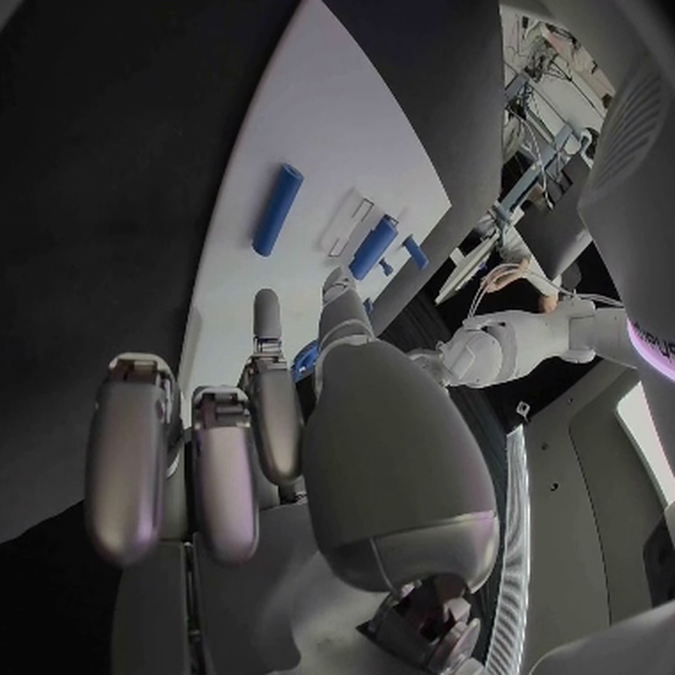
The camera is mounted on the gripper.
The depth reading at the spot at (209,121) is 0.085 meters.
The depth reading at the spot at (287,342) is 0.323 meters.
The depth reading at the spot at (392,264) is 0.380 meters.
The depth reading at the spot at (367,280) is 0.351 meters.
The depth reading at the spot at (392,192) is 0.226 meters.
